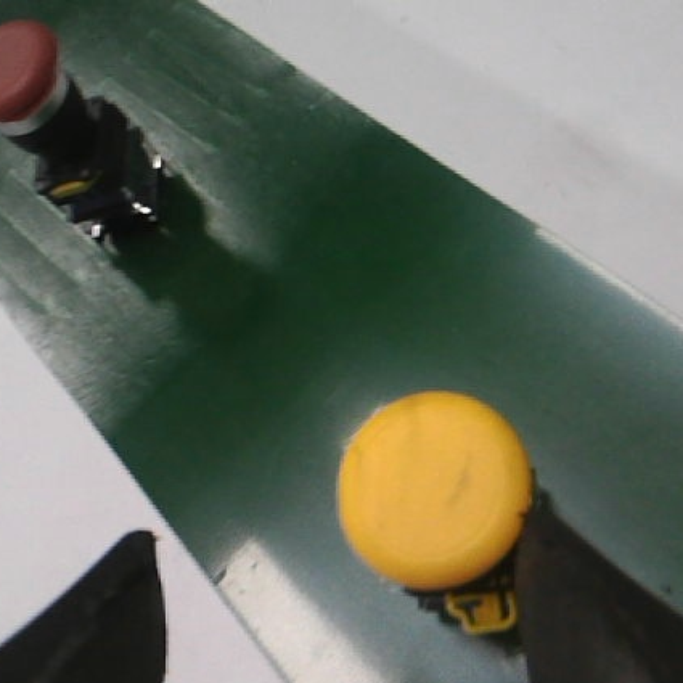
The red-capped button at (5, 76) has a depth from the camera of 24.1 cm.
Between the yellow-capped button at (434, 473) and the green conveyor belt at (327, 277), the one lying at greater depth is the green conveyor belt.
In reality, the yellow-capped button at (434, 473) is 3.9 cm wide.
